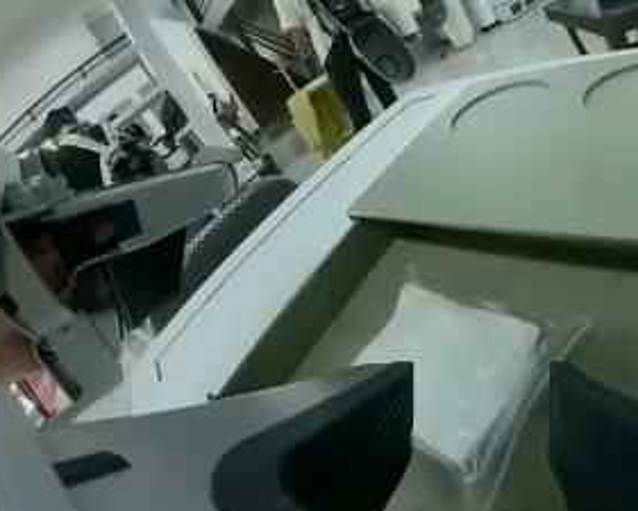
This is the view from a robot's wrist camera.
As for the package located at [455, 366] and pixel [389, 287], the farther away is pixel [389, 287].
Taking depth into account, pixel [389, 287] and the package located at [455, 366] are 3 inches apart.
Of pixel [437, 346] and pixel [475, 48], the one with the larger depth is pixel [475, 48].
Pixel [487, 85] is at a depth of 10 inches.
